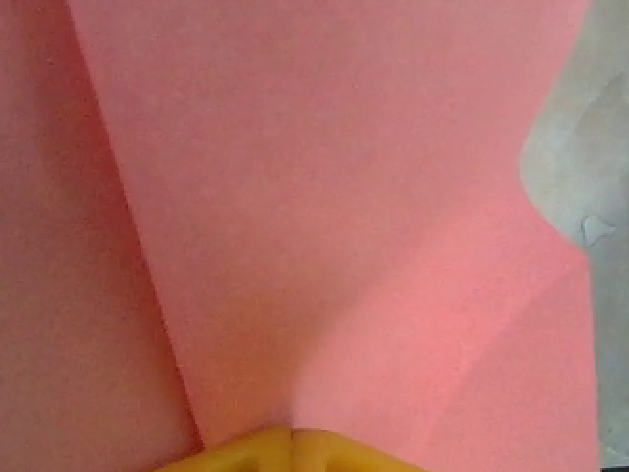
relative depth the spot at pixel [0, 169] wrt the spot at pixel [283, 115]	-0.8 in
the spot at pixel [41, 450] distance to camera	2.8 in
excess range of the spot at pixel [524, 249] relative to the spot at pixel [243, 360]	1.8 in
